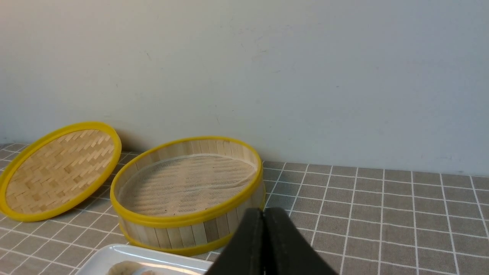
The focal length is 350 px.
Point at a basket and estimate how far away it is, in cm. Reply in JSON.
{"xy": [185, 189], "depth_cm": 63.1}
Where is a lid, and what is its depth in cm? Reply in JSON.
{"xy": [62, 168], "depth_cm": 74.8}
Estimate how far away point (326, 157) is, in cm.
67.8
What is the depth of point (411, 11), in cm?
50.5
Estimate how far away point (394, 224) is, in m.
0.521
